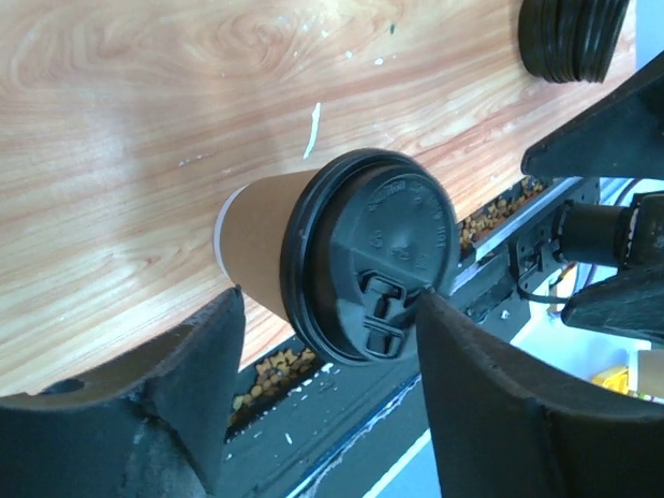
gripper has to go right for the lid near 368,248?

Yes.

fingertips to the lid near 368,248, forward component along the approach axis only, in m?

About 0.027m.

